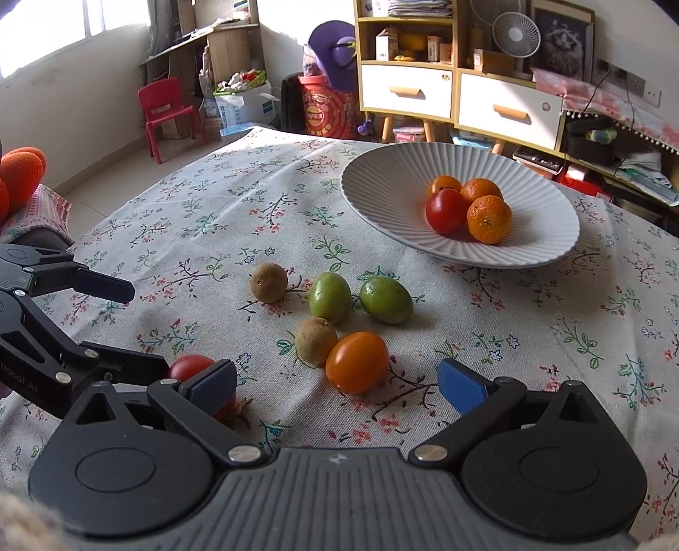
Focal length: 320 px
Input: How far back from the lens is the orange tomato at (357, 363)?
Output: 149 millimeters
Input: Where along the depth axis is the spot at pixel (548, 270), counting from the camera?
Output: 210 millimeters
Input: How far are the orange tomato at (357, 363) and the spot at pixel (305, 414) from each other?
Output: 39 millimeters
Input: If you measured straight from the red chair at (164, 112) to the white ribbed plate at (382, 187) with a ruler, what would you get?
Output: 1962 millimeters
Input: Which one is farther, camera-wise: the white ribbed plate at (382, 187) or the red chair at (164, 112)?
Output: the red chair
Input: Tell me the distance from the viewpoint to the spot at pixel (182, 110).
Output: 1508 millimeters
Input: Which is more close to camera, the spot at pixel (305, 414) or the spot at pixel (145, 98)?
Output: the spot at pixel (305, 414)
